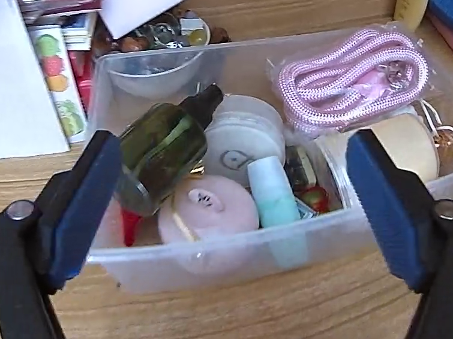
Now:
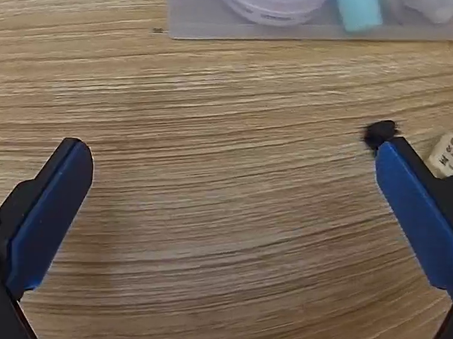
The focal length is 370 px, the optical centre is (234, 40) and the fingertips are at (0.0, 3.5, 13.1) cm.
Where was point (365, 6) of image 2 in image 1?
[292, 248]
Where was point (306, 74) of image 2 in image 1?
[244, 311]
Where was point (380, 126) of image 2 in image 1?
out of view
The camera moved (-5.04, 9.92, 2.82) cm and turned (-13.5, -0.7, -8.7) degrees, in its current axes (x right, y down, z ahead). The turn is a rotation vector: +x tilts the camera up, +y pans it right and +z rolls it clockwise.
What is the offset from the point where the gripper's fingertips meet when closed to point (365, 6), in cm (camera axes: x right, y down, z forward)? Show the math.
In image 1: (292, 248)
Lens distortion: too large to triangulate
Estimated depth ≈ 18.0 cm
Right of the camera ≈ 6.7 cm
Down from the camera ≈ -1.7 cm
From the fingertips = (right, down, depth) − fingertips = (6.7, -1.7, 18.0) − (0.0, 3.5, 13.1) = (6.7, -5.2, 4.9) cm
Is that point where the fingertips would close? no
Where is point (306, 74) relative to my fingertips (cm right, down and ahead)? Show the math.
In image 1: (244, 311)
Lens distortion: too large to triangulate
Estimated depth ≈ 18.3 cm
Right of the camera = (x − centre x) × depth ÷ focal length = (306 − 234) × 18.3 ÷ 370 = 3.6 cm
Down from the camera = (y − centre y) × depth ÷ focal length = (74 − 40) × 18.3 ÷ 370 = 1.7 cm
From the fingertips = (right, down, depth) − fingertips = (3.6, 1.7, 18.3) − (0.0, 3.5, 13.1) = (3.6, -1.8, 5.2) cm
Is that point where the fingertips would close? no
